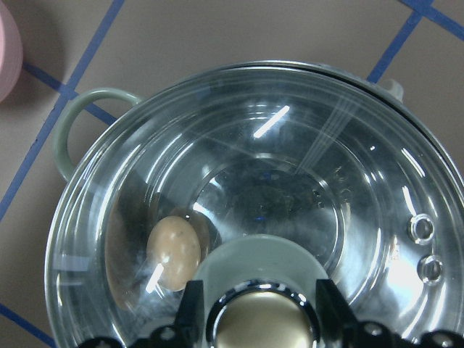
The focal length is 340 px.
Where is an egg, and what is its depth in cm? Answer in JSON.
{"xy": [172, 244], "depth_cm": 25.3}
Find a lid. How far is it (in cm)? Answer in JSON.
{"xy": [297, 152], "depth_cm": 26.7}
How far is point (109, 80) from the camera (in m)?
0.325
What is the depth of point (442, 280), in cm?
20.8
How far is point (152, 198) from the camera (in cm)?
25.5
